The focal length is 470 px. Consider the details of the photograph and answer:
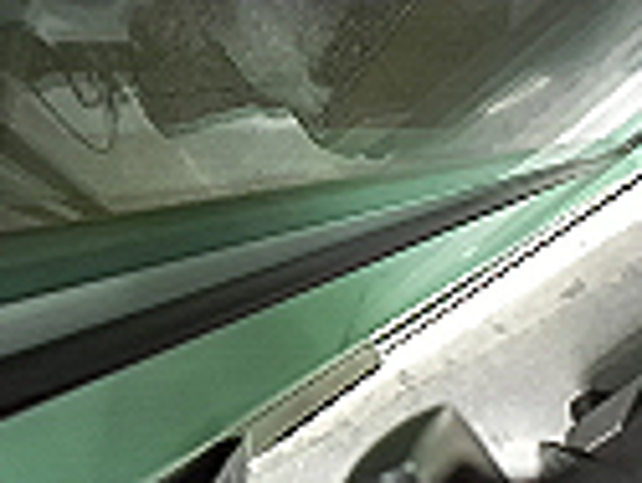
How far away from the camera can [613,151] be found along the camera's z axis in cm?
63.5

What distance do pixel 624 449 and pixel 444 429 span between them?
809 mm

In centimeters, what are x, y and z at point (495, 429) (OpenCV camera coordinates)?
(45.9, 49.4, 121.0)

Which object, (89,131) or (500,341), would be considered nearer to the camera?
(89,131)

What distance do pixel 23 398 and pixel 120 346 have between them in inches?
1.18

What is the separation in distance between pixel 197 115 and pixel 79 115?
37 millimetres

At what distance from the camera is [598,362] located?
3.311 feet

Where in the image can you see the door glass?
(290, 156)

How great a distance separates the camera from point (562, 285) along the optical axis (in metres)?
1.030

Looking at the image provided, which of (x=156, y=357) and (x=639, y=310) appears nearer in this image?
(x=156, y=357)

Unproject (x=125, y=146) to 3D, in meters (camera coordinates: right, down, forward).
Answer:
(-0.061, -0.030, 0.147)

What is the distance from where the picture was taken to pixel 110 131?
0.140 metres

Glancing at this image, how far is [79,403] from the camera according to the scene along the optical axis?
13.5 centimetres

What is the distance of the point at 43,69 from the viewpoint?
4.61 inches

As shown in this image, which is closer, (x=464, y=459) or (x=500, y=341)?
(x=464, y=459)

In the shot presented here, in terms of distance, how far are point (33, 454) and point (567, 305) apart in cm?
110.7

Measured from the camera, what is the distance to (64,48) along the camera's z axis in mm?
117

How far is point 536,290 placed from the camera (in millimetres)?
1071
